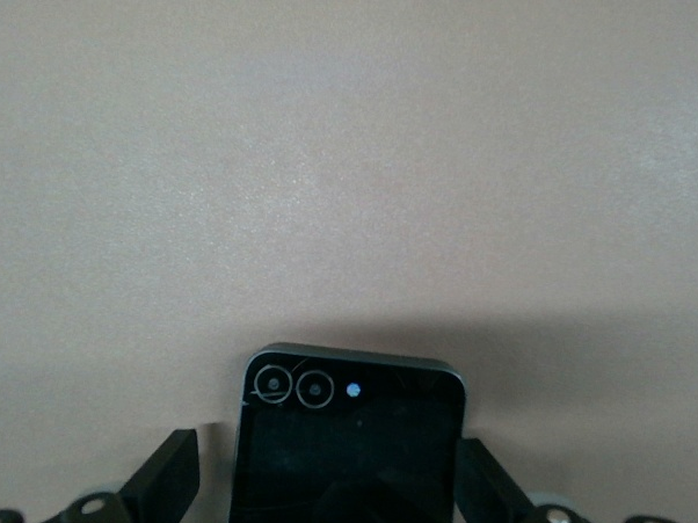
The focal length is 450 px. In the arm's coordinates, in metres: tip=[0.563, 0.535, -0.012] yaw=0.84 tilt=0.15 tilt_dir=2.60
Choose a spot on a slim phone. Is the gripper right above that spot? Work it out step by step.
Slim phone: at (349, 435)
Where the gripper would land: (333, 443)
Gap right in the image ≈ 0.006 m
Gap up in the image ≈ 0.010 m
Image right, in the arm's axes = (cos(yaw), sin(yaw)) = (cos(0.84), sin(0.84)) = (0.667, 0.745)
Image up, in the arm's axes = (-sin(yaw), cos(yaw)) = (-0.745, 0.667)
Move = gap right × image right + gap up × image up = 0.006 × (0.667, 0.745) + 0.010 × (-0.745, 0.667) = (-0.003, 0.011) m
New position = tip + move = (0.563, 0.535) + (-0.003, 0.011) = (0.560, 0.546) m
Length of the move = √((-0.003)² + 0.011²) = 0.011 m
Lined up (within 0.02 m)? 0.011 < 0.02, so yes
